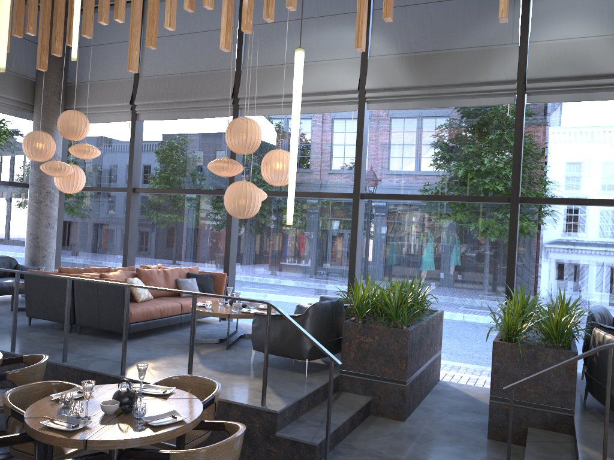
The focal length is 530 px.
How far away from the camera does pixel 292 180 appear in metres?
3.06

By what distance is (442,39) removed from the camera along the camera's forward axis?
23.0 ft

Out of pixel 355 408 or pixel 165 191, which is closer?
pixel 355 408

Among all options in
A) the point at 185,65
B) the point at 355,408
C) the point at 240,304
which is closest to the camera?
the point at 355,408

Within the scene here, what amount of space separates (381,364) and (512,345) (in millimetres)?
1258

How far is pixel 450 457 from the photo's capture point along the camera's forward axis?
4417mm

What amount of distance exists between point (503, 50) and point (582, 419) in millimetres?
4440

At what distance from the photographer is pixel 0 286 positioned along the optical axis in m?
8.40

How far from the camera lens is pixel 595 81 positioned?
244 inches

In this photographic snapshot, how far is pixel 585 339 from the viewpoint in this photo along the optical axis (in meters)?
5.55

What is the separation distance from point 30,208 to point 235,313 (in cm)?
530

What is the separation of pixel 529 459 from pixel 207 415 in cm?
248

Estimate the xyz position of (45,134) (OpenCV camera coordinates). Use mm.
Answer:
(-4022, -1473, 8190)

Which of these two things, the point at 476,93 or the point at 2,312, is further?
the point at 2,312

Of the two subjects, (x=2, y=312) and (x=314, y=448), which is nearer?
(x=314, y=448)

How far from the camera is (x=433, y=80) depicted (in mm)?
6973

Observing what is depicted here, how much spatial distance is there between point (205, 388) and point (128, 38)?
7229mm

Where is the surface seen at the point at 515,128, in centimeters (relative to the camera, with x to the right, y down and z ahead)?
(258, -126, 657)

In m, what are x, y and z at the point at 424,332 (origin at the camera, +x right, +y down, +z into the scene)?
(1.29, 1.12, 5.84)

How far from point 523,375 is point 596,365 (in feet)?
1.96

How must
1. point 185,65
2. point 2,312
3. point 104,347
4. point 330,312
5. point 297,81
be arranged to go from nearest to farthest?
1. point 297,81
2. point 330,312
3. point 104,347
4. point 2,312
5. point 185,65

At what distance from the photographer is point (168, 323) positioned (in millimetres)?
6987

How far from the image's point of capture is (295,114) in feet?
10.0
